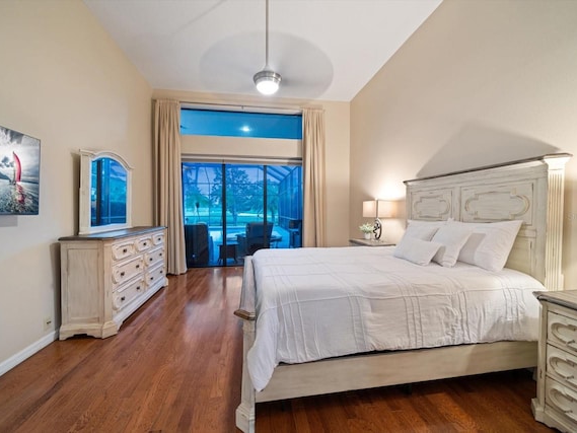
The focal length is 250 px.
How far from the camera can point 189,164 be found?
4763 millimetres

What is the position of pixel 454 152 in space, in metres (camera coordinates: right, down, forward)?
(1.70, -0.66, 2.58)

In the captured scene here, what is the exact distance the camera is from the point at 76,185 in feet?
8.00

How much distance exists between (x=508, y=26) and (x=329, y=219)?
11.5ft

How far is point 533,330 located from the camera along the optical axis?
1625 millimetres

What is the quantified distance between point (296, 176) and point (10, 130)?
4.13 metres

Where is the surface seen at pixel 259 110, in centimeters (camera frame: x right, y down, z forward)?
(-59, -206, 475)

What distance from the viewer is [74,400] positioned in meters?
1.48

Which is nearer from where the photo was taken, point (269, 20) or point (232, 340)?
point (232, 340)

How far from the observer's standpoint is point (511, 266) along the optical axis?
1.98 m

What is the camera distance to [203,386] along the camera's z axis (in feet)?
5.30

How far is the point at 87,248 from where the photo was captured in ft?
7.16

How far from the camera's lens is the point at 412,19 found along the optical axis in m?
2.92

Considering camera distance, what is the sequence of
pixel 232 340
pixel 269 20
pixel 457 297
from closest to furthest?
pixel 457 297
pixel 232 340
pixel 269 20

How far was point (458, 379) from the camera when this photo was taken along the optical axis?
1.76 metres

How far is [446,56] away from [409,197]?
1.56 meters

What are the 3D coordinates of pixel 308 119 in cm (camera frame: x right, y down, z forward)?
(37, -188, 476)

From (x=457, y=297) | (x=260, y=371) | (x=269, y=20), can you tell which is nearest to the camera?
(x=260, y=371)

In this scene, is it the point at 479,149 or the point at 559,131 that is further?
the point at 479,149

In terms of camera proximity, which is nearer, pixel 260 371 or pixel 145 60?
pixel 260 371

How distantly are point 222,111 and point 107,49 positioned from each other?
2018 mm

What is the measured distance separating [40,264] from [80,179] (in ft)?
2.85

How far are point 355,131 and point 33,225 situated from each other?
15.5 feet
